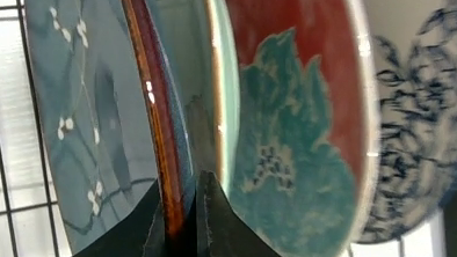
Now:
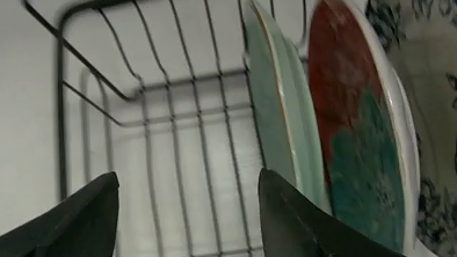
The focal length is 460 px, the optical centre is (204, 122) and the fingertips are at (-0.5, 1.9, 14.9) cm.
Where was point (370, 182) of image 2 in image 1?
[252, 137]
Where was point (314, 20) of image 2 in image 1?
out of view
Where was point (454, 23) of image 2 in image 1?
out of view
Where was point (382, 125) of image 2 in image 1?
[297, 89]
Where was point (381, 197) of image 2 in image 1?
[267, 164]
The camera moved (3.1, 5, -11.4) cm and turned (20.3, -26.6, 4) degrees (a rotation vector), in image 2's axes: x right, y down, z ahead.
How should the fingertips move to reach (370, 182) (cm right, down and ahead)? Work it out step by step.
Same point in image 1: (252, 137)
Lens distortion: small
Without the rotation = (252, 137) rotated by (-20.3, 26.6, -4) degrees = (525, 319)
Parallax in x = 525 - 370 = 155 px
Pixels from centre = 525 - 204 = 321 px
Depth = (focal length * move right - pixels from centre * move ahead) / parallax = (460 * 3.1 - 321 * (-11.4)) / 155 = (1426 - (-3659.4)) / 155 = 5085.4 / 155 = 32.8 cm
Right of the camera = (x - centre x) * depth / focal length = (370 - 204) * 32.8 / 460 = 11.8 cm
Down from the camera = (y - centre y) * depth / focal length = (182 - 122) * 32.8 / 460 = 4.3 cm
From the fingertips = (right, down, depth) - fingertips = (11.8, 4.3, 32.8) - (-0.5, 1.9, 14.9) = (12.3, 2.4, 17.9) cm
Would closing now pinch that exact spot? no
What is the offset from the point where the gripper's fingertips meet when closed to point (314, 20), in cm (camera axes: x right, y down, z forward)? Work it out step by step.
Same point in image 1: out of view, so can't triangulate
Depth: about 35.0 cm
Right of the camera = (x - centre x) * depth / focal length = (314 - 204) * 35.0 / 460 = 8.4 cm
Down from the camera = (y - centre y) * depth / focal length = (20 - 122) * 35.0 / 460 = -7.8 cm
From the fingertips = (right, down, depth) - fingertips = (8.4, -7.8, 35.0) - (-0.5, 1.9, 14.9) = (8.9, -9.7, 20.1) cm
Would closing now pinch that exact spot? no
